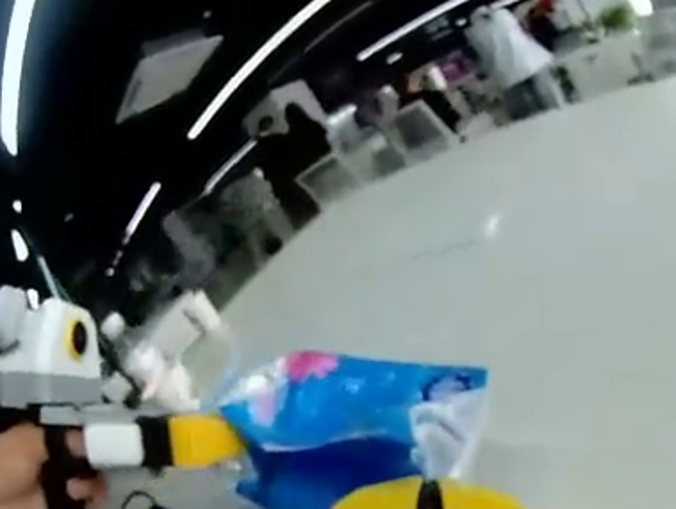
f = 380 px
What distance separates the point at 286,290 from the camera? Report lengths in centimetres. 69.6
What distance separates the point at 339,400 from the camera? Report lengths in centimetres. 17.8
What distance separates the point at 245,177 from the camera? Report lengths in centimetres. 479.2
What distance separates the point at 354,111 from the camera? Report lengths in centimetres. 360.1
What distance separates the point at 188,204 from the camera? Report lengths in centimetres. 480.6
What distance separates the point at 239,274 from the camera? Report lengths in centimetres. 476.7
